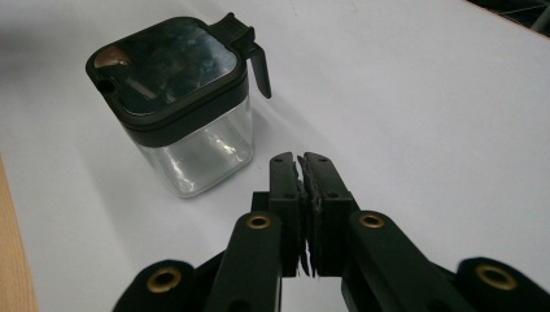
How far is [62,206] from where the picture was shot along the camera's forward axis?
200 millimetres

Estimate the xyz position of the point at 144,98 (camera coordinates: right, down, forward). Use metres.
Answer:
(-0.063, -0.028, 0.136)

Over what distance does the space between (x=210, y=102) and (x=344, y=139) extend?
0.415 ft

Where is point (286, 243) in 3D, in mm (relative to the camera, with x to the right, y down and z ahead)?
(3, 23, 74)

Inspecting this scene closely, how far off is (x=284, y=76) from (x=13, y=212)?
241 mm

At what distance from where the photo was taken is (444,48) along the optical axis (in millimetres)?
298

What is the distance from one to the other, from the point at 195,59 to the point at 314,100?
13.2cm

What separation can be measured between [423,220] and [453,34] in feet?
0.78

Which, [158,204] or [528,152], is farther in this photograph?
[528,152]

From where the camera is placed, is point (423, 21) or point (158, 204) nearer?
point (158, 204)

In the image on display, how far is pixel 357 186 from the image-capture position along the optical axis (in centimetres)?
20.6

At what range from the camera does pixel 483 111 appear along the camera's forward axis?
9.74 inches

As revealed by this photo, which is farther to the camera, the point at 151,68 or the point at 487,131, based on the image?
the point at 487,131

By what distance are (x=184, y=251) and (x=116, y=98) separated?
10.3cm

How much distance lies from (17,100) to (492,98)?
43.6cm

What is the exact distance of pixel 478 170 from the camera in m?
0.21

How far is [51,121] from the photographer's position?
24.4 cm

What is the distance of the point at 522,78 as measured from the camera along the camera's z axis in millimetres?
272

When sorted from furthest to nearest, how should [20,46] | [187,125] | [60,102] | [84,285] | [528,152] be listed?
[20,46] → [60,102] → [528,152] → [84,285] → [187,125]

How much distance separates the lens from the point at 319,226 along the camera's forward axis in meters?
0.07

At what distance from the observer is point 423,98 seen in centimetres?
25.6

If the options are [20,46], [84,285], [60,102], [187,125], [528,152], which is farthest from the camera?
[20,46]

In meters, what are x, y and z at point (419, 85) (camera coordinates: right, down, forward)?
(0.138, -0.068, 0.266)
